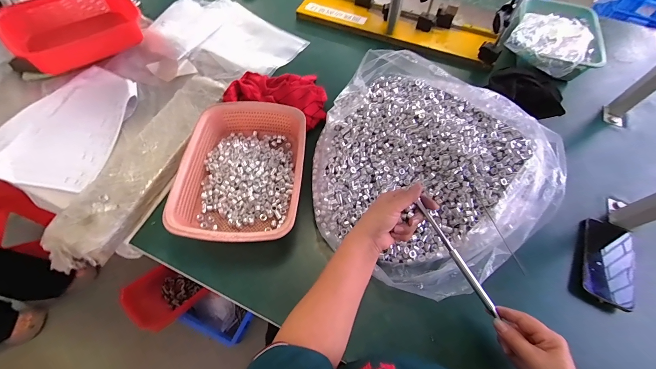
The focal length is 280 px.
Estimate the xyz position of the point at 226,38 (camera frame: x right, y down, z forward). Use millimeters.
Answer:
(-293, -419, 804)

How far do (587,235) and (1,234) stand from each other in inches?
72.16

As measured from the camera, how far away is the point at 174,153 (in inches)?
22.33

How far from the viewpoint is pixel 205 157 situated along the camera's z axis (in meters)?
0.573

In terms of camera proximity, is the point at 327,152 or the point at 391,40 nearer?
the point at 327,152

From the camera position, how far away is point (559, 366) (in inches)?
13.62

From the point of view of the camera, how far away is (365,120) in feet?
1.905

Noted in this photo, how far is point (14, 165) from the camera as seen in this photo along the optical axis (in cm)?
56.2

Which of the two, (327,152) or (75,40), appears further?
(75,40)

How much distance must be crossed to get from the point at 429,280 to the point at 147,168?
0.559m

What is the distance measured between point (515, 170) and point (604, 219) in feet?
0.734

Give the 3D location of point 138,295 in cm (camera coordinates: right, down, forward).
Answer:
(-64.1, 37.6, 94.7)

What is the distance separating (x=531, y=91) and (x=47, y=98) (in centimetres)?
114.6

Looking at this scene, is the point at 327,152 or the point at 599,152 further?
the point at 599,152

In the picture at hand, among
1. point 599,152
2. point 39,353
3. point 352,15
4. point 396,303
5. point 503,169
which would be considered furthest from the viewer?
point 39,353

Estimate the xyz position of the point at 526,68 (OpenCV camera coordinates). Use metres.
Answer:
(0.500, -0.291, 0.705)

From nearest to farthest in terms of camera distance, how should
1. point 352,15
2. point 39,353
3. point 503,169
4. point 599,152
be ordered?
point 503,169 → point 599,152 → point 352,15 → point 39,353

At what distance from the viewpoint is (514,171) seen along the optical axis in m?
0.536

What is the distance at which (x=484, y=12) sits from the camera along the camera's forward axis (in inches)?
36.14

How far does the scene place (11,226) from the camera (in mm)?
1101

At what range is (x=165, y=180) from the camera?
0.549 meters

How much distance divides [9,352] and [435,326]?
1475 millimetres

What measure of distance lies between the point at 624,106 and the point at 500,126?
37.5cm
